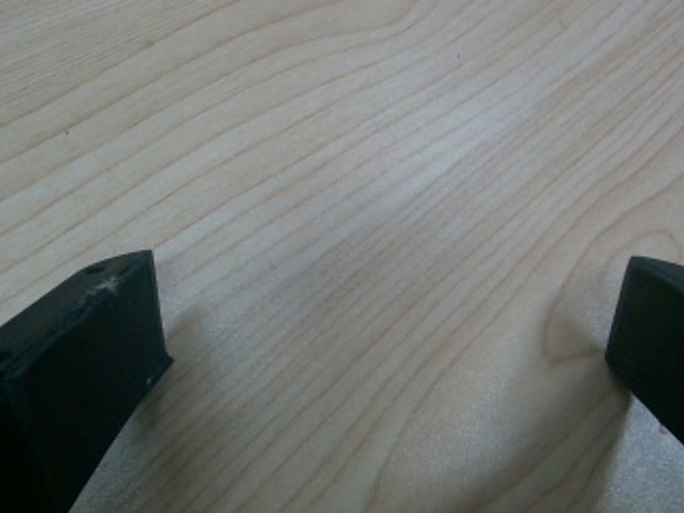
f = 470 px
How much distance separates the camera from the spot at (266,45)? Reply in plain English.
Estimated at 13.3 centimeters.

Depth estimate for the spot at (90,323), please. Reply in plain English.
Estimated at 6.6 centimeters.

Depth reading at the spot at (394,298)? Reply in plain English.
Roughly 10.1 centimeters from the viewpoint.

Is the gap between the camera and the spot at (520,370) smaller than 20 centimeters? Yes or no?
Yes

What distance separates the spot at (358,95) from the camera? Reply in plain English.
It's roughly 12.5 centimeters from the lens.

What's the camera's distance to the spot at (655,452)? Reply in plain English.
Roughly 8.8 centimeters.

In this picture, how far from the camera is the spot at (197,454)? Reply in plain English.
Roughly 8.8 centimeters.

